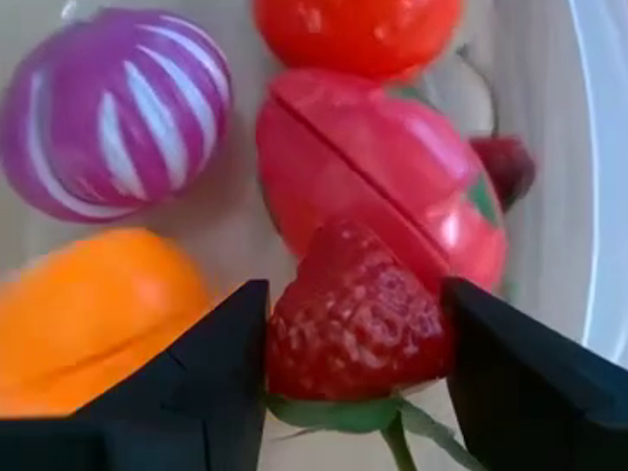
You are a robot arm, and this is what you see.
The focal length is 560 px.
Depth estimate for pixel (217,395), please. Reply in plain English.
Somewhere near 2.5 inches.
Depth estimate for pixel (70,359), please. Reply in plain English.
Somewhere near 4.3 inches.
Depth estimate for pixel (585,340), please. Reply in plain English.
Somewhere near 6.3 inches.
Depth estimate for pixel (414,265), please. Reply in plain English.
Somewhere near 4.2 inches.
Depth estimate for pixel (213,276), please. Reply in plain English.
Somewhere near 6.2 inches.
Depth estimate for pixel (206,454), please. Reply in plain English.
Somewhere near 2.4 inches.
Tell me the distance between the camera and pixel (485,89). Reply in plain English.
6.7 inches from the camera.
